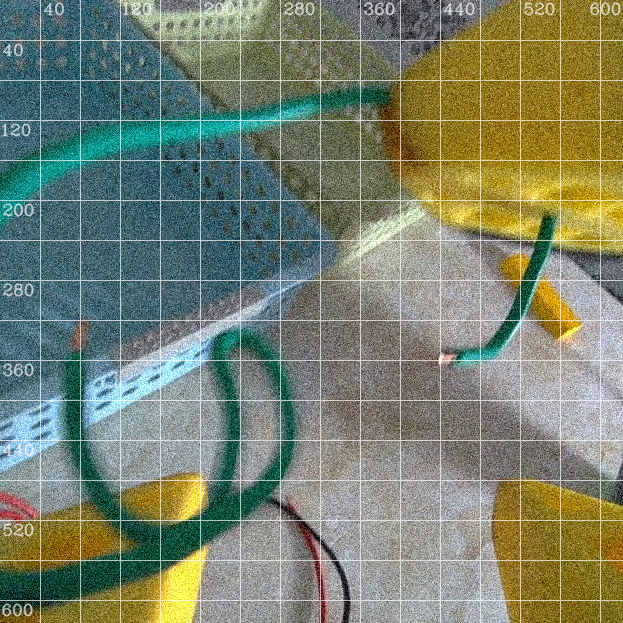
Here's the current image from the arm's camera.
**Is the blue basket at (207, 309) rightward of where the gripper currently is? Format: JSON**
{"answer": false}

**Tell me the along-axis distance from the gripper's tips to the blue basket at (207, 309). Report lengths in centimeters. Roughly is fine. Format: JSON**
{"answer_cm": 14}

